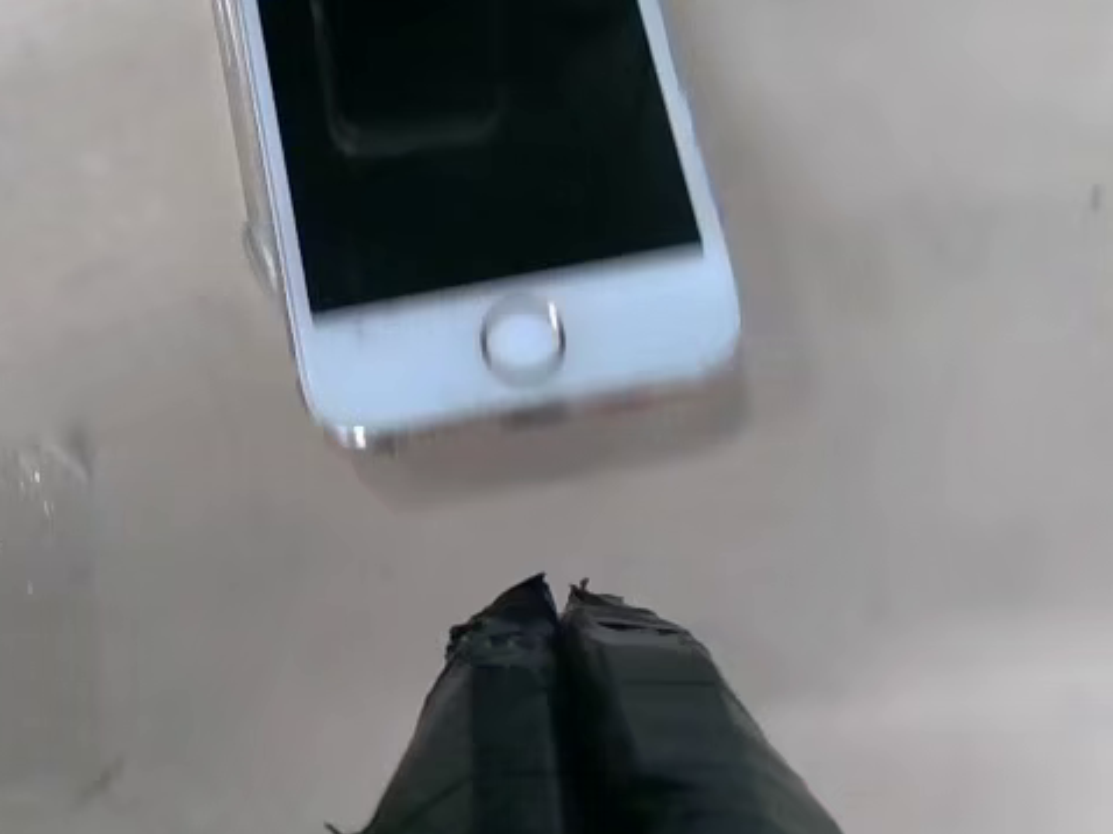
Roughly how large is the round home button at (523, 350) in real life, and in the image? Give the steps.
Actual span: about 1.0 cm
Edges: (523, 299), (523, 383)
Span in the image = 383 - 299 = 84 px
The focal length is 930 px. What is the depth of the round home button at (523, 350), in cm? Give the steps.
Depth = focal length * actual span / span in the image = 930 * 1.0 / 84 = 11.1 cm
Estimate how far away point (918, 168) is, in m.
0.136
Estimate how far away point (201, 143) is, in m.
0.131
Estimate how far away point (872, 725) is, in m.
0.126
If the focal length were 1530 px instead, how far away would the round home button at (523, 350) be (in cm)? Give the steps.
Depth = focal length * actual span / span in the image = 1530 * 1.0 / 84 = 18.2 cm
